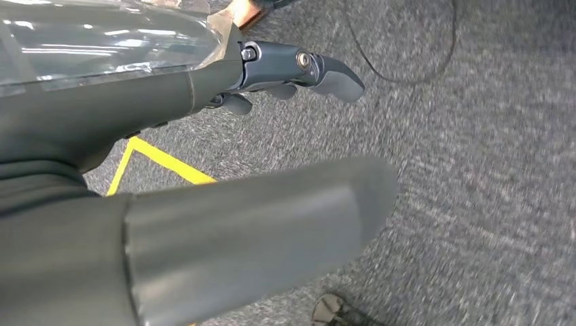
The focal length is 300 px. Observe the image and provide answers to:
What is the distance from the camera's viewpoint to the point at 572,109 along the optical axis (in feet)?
0.983

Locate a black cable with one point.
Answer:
(392, 80)
